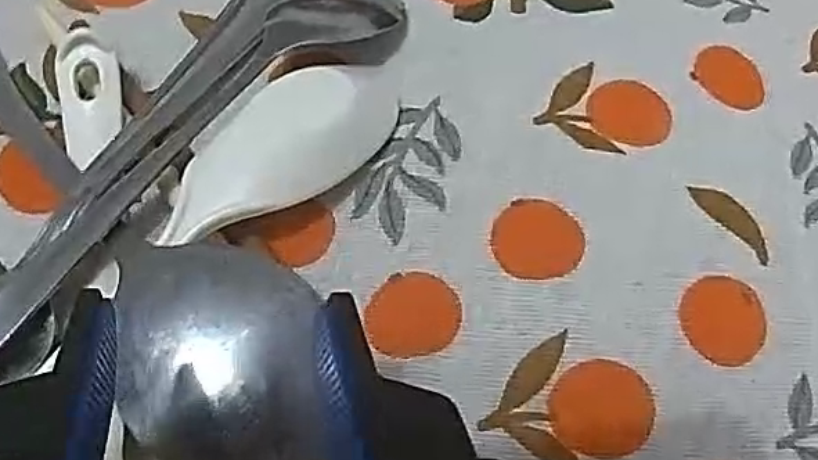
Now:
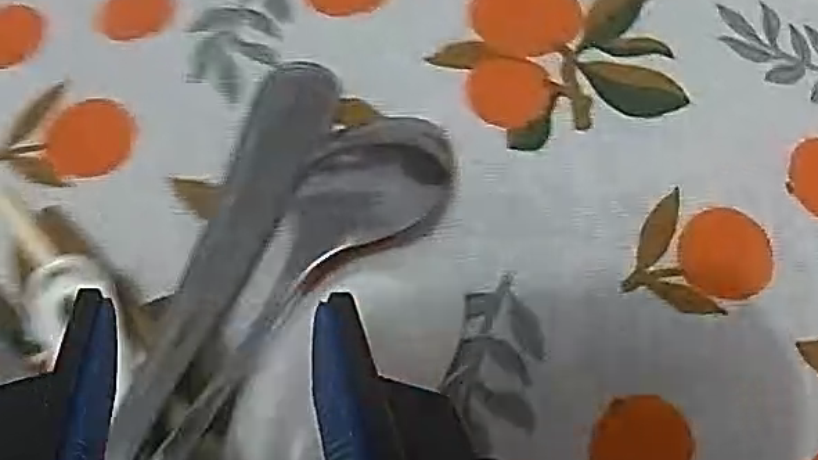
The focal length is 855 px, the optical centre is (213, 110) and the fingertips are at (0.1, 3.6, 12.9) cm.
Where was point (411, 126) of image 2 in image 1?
out of view
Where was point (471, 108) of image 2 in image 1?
out of view
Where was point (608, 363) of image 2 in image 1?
[514, 173]
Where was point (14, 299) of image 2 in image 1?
[42, 81]
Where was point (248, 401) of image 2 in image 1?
[206, 151]
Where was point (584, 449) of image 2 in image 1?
[487, 232]
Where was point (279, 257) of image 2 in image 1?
[253, 65]
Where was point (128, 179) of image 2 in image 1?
[146, 10]
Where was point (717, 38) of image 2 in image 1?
out of view
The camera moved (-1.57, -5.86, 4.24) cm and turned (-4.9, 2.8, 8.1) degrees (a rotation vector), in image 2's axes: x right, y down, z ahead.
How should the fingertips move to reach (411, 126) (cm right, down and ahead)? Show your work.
In image 1: out of view, so can't triangulate
Estimated depth ≈ 18.1 cm
Right of the camera = (x - centre x) × depth / focal length = (411 - 213) × 18.1 / 855 = 4.2 cm
Down from the camera = (y - centre y) × depth / focal length = (126 - 110) × 18.1 / 855 = 0.3 cm
From the fingertips = (right, down, depth) - fingertips = (4.2, 0.3, 18.1) - (0.1, 3.6, 12.9) = (4.1, -3.3, 5.2) cm
Would closing now pinch that exact spot? no
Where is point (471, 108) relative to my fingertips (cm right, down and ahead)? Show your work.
In image 1: out of view, so can't triangulate
Estimated depth ≈ 18.1 cm
Right of the camera = (x - centre x) × depth / focal length = (471 - 213) × 18.1 / 855 = 5.5 cm
Down from the camera = (y - centre y) × depth / focal length = (108 - 110) × 18.1 / 855 = 0.0 cm
From the fingertips = (right, down, depth) - fingertips = (5.5, 0.0, 18.1) - (0.1, 3.6, 12.9) = (5.4, -3.6, 5.2) cm
Would closing now pinch that exact spot? no
